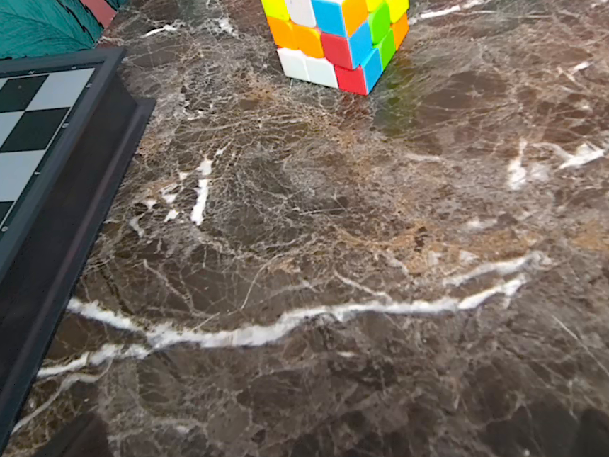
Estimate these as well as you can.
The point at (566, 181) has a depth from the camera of 8 inches.
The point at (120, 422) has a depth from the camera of 7 inches.
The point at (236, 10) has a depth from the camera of 13 inches.
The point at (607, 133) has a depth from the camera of 8 inches.
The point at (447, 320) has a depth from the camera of 7 inches.
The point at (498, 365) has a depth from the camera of 6 inches.
